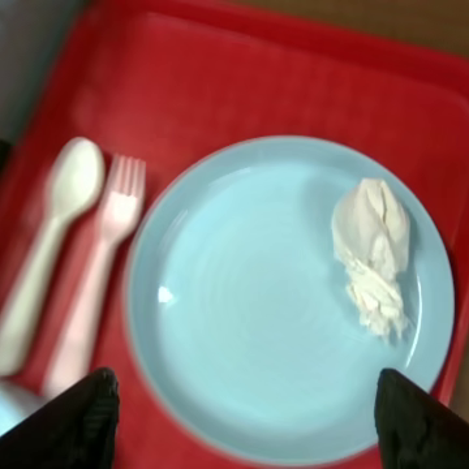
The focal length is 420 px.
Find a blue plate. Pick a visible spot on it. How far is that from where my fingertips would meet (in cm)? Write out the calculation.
Where the fingertips would meet: pixel (245, 388), depth ~ 9.5 cm
Blue plate: pixel (259, 357), depth ~ 25.5 cm
Ahead = object depth - fingertip depth = 25.5 - 9.5 = 16.0 cm
Right of the fingertips ~ 0.9 cm
Down from the fingertips ~ 4.0 cm
Total distance = sqrt(ahead**2 + right**2 + down**2) = sqrt(16.0**2 + 0.9**2 + 4.0**2) = 16.5 cm
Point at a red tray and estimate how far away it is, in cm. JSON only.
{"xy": [188, 77], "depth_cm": 29.9}
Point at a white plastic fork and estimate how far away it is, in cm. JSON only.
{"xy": [117, 215], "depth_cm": 27.7}
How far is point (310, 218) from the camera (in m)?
0.268
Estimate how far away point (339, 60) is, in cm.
29.0
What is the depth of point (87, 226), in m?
0.282
